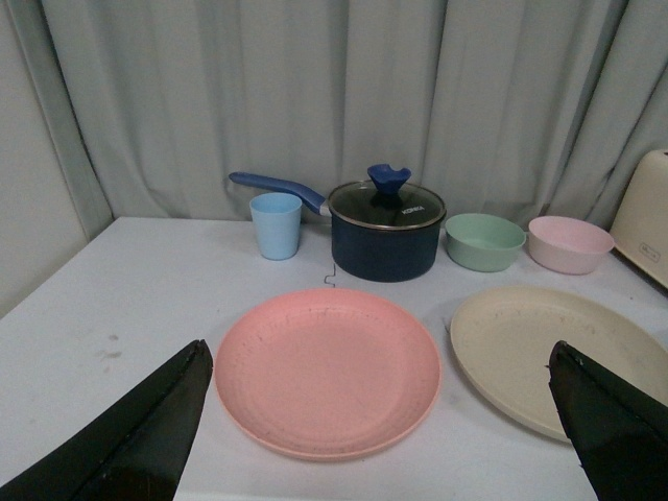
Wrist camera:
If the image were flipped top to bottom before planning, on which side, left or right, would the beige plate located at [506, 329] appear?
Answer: right
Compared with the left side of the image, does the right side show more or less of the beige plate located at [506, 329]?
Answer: more
